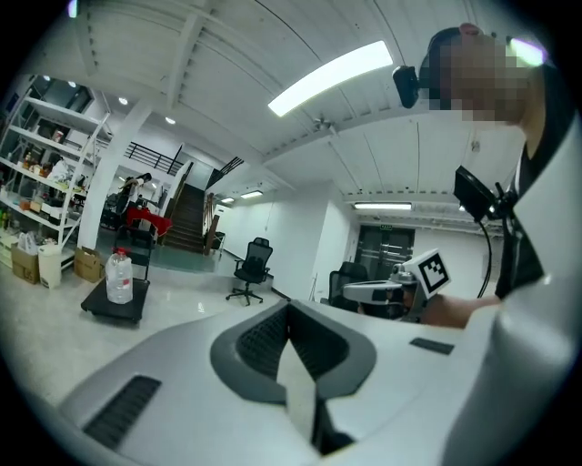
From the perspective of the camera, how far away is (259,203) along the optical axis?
4.701 metres

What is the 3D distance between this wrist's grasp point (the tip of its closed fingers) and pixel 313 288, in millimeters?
2845

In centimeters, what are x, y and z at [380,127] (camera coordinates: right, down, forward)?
(118.6, -135.7, 131.3)

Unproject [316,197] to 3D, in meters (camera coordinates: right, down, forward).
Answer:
(0.661, -0.838, 3.110)

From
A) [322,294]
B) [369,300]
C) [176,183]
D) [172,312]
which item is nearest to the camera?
[369,300]

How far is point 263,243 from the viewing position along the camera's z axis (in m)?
2.747

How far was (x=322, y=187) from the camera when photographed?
306.7 centimetres

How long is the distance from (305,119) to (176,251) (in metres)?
3.998

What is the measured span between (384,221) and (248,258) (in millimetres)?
4087

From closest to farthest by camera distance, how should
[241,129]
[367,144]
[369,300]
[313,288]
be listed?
[369,300] → [367,144] → [241,129] → [313,288]

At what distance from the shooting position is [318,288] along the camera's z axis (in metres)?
2.901

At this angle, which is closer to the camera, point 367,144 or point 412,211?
point 367,144

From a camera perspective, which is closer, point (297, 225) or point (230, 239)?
point (297, 225)

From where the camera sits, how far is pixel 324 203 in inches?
115.53

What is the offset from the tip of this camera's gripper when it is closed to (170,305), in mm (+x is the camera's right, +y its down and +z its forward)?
(-1540, 890, 1215)

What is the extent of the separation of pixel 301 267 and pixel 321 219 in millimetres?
1098

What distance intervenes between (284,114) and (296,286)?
2.908m

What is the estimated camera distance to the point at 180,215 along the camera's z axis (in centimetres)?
427.9

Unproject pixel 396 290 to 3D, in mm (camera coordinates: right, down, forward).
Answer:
(180, 97, 183)

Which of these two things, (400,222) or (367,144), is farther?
(400,222)

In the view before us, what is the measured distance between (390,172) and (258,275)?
3.082 meters

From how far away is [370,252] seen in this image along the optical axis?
430.4cm

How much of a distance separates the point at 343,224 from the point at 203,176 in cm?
892.6

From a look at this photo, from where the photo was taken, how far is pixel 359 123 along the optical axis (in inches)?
49.89

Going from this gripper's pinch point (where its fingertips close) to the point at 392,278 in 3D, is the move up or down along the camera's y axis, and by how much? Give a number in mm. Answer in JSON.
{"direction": "down", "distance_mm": 39}

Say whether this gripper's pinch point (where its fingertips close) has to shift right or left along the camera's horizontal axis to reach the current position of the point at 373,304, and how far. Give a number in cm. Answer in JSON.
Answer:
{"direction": "right", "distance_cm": 13.9}

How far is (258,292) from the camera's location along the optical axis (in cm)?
292.3
